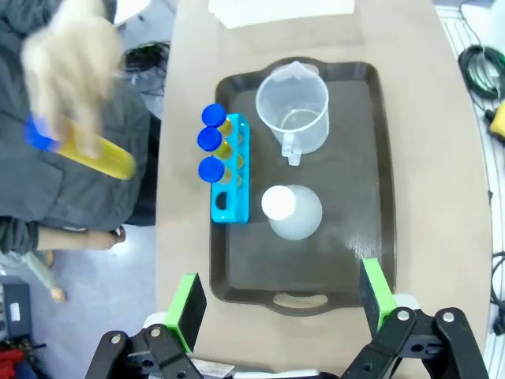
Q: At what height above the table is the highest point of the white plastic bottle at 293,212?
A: about 146 millimetres
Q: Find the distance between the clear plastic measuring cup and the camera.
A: about 448 millimetres
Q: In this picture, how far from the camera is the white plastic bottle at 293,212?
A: about 321 millimetres
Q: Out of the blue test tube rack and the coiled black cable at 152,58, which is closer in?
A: the blue test tube rack
